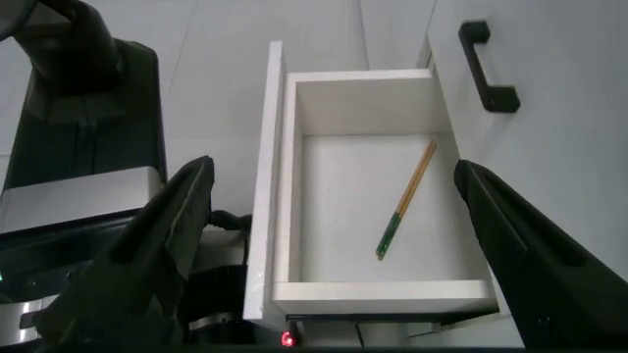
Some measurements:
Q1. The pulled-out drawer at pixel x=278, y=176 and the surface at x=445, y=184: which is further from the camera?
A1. surface at x=445, y=184

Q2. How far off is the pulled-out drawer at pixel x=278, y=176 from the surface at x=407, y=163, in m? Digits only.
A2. 0.264

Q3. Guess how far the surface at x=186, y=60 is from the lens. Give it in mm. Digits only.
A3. 1252

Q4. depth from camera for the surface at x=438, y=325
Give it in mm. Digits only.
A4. 438

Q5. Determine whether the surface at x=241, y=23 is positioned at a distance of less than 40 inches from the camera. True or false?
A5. false

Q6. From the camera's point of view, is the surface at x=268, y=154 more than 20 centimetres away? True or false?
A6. true

